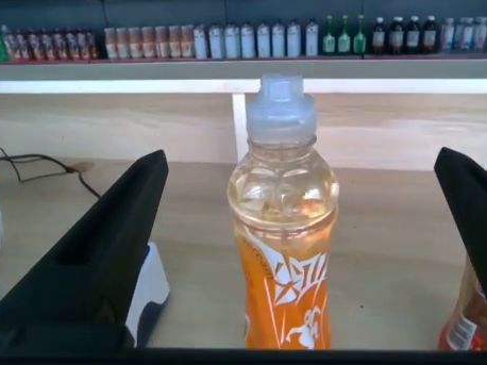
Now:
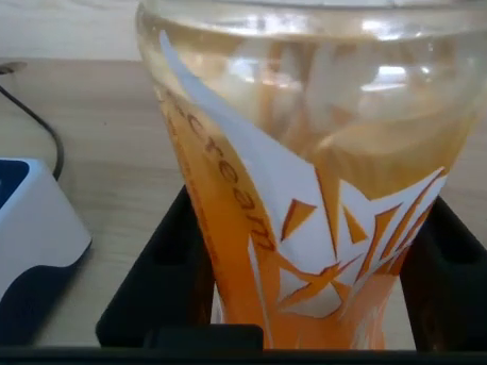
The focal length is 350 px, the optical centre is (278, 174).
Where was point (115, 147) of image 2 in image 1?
[174, 229]
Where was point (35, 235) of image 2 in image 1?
[150, 285]
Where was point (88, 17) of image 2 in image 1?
[144, 132]
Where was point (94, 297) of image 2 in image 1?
[175, 323]
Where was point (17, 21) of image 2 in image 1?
[92, 134]
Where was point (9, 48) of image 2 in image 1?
[81, 151]
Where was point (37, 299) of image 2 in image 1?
[149, 322]
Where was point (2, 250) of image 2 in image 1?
[140, 292]
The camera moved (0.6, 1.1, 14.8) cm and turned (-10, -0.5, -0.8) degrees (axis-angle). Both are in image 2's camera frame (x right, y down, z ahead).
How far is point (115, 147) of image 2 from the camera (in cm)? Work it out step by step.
Same point in image 1: (174, 229)
Lens distortion: small
With the camera's turn undone = (174, 229) rotated by (10, 0.5, 0.8) degrees = (178, 166)
Disparity in x = 178 − 115 = 63 px
Pixels from centre = 178 − 278 = -100 px
Depth = (focal length × move right − pixels from centre × move ahead) / disparity = (350 × 0.6 − (-100) × 14.8) / 63 = (210 − (-1480)) / 63 = 1690 / 63 = 26.8 cm
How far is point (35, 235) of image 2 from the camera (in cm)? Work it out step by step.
Same point in image 1: (150, 285)
Lens distortion: small
With the camera's turn undone = (150, 285) rotated by (10, 0.5, 0.8) degrees = (157, 219)
Disparity in x = 157 − 35 = 122 px
Pixels from centre = 157 − 278 = -121 px
Depth = (focal length × move right − pixels from centre × move ahead) / disparity = (350 × 0.6 − (-121) × 14.8) / 122 = (210 − (-1790.8)) / 122 = 2000.8 / 122 = 16.4 cm
